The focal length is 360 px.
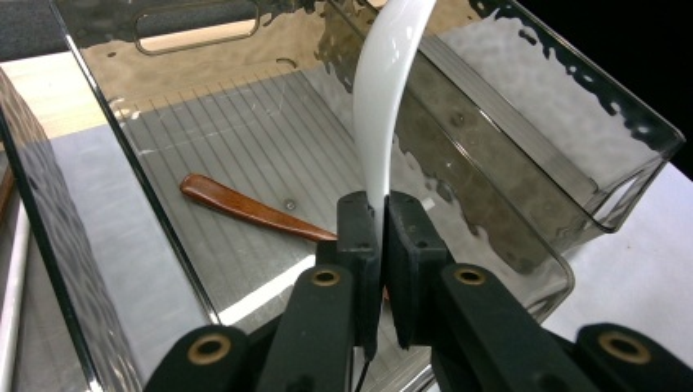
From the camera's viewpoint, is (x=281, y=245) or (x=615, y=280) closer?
(x=281, y=245)

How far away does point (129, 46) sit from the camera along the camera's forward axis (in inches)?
8.70

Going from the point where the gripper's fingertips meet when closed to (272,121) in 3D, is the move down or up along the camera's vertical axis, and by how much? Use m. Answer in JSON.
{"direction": "up", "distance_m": 0.064}

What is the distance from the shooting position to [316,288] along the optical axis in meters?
0.068

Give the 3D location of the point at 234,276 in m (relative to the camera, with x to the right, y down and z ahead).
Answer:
(-0.064, 0.046, 0.203)

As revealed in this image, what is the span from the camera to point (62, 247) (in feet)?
0.439

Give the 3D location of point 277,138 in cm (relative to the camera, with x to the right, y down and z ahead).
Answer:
(-5.1, -4.3, 26.3)

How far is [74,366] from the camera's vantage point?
0.538 ft

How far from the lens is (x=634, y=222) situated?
322 millimetres

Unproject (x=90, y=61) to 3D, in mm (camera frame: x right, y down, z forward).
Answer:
(-155, -82, 213)

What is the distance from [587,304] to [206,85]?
1.083ft

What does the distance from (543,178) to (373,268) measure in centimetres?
17.2

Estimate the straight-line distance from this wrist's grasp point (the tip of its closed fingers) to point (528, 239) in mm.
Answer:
110

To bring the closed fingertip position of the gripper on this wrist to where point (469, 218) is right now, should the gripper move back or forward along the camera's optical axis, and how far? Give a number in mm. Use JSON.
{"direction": "forward", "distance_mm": 97}

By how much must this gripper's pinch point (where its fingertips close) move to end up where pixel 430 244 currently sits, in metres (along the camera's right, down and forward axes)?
(0.009, 0.003, -0.036)

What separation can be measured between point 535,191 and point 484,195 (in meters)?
0.044

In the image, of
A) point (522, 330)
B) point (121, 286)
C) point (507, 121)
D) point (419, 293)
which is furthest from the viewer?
point (507, 121)

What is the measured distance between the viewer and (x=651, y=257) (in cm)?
30.5

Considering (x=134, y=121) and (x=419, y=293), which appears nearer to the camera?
(x=419, y=293)

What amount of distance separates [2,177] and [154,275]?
0.103 m

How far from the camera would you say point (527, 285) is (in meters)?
0.191

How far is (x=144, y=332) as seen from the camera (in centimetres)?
17.9

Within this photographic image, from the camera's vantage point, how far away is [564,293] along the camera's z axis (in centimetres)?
16.5

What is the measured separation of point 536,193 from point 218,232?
0.194 meters

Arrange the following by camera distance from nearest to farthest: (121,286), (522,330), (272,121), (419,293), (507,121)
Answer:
(522,330) → (419,293) → (121,286) → (272,121) → (507,121)

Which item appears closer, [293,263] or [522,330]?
[522,330]
